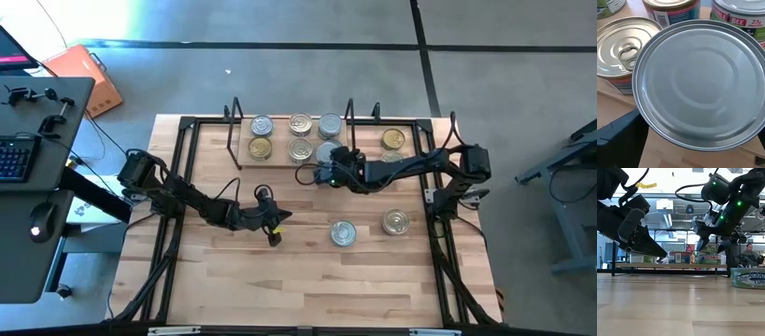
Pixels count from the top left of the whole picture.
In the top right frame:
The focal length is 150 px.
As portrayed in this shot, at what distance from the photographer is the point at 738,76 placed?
8.3 cm

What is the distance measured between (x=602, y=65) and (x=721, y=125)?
14.0 cm

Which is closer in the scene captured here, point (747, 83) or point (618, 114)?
point (747, 83)

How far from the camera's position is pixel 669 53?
9.1cm

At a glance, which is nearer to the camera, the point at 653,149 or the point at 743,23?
the point at 743,23

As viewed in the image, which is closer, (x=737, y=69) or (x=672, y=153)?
(x=737, y=69)

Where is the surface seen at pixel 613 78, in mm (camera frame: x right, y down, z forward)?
(-68, -6, 158)

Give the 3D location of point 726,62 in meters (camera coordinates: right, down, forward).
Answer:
(0.026, -0.012, 0.086)

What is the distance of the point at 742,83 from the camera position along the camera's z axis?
8.2 centimetres

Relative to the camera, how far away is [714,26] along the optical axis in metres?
0.092

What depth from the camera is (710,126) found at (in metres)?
0.077

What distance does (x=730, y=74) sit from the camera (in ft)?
0.275

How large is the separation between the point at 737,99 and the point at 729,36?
0.123 feet

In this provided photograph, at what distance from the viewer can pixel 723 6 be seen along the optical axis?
14.0 cm

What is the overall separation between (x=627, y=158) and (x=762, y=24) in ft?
0.493

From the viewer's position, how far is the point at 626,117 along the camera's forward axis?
8.4 cm

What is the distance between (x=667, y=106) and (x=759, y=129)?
4.9 centimetres
